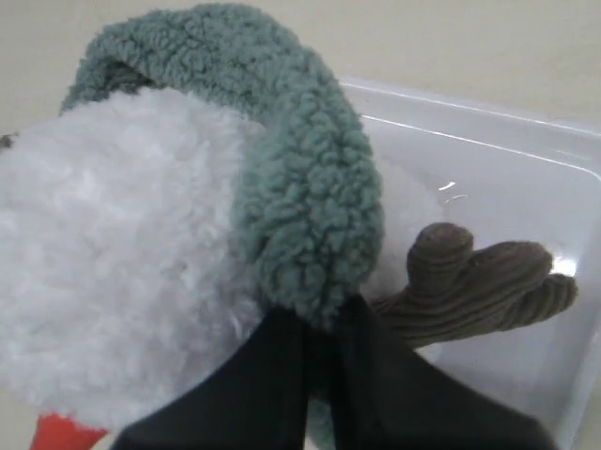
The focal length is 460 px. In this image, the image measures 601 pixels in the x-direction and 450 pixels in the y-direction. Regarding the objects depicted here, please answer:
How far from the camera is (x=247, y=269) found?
0.364ft

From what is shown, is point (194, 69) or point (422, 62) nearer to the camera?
point (194, 69)

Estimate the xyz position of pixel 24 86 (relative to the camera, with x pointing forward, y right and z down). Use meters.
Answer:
(0.414, -0.243, -0.108)

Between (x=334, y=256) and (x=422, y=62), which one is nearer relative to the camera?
(x=334, y=256)

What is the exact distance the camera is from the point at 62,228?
10.8cm

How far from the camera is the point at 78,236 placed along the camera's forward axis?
4.26 inches

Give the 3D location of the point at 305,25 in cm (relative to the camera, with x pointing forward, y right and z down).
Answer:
(30.1, 0.4, -11.8)

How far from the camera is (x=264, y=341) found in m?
0.085

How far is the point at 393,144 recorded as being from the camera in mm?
262

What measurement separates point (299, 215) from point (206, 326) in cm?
3.5

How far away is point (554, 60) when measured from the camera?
0.236 metres

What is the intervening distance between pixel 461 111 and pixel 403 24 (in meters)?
0.066

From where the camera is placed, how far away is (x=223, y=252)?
11.0 cm

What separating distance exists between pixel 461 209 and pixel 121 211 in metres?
0.182

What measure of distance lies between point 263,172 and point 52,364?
0.214 feet

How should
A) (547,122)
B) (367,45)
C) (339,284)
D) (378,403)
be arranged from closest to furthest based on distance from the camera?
1. (378,403)
2. (339,284)
3. (547,122)
4. (367,45)

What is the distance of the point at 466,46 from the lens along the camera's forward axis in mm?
255

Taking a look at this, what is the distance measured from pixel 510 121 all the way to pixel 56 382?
22.6 cm

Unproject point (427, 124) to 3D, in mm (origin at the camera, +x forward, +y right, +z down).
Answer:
(256, 71, -47)

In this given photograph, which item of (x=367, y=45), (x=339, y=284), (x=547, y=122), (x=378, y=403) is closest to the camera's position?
(x=378, y=403)

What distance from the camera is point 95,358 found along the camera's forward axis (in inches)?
4.20

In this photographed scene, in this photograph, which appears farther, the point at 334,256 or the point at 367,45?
the point at 367,45
